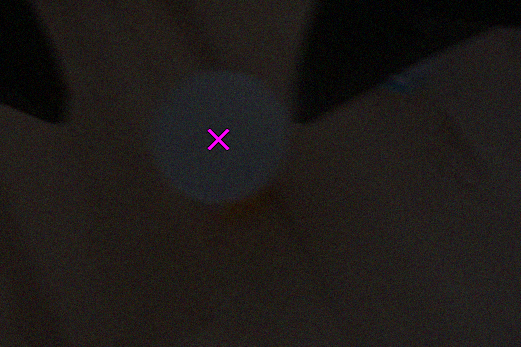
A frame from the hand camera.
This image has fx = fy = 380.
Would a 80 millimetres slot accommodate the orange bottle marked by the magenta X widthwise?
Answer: Yes.
